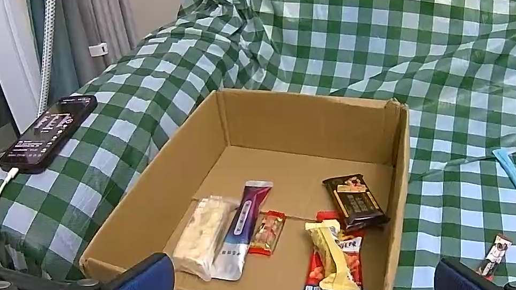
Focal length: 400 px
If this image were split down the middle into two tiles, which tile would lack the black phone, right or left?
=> Right.
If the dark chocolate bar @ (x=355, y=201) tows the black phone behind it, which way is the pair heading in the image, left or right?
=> Right.
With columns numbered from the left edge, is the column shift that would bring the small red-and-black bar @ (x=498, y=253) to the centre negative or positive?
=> Negative.
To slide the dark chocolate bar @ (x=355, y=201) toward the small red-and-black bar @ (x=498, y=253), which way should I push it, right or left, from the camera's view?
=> Right.
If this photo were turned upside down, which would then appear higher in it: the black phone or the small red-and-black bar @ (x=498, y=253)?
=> The small red-and-black bar.
